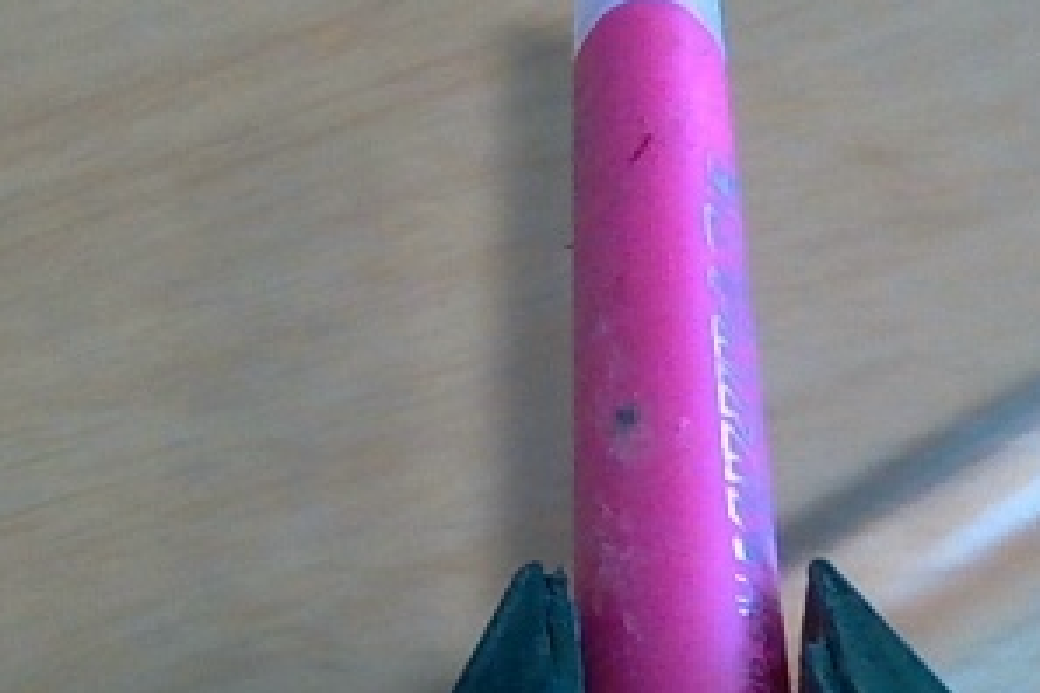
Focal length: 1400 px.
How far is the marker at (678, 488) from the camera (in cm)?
10.7
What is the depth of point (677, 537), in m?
0.10
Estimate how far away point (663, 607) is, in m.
0.10
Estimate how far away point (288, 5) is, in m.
0.20
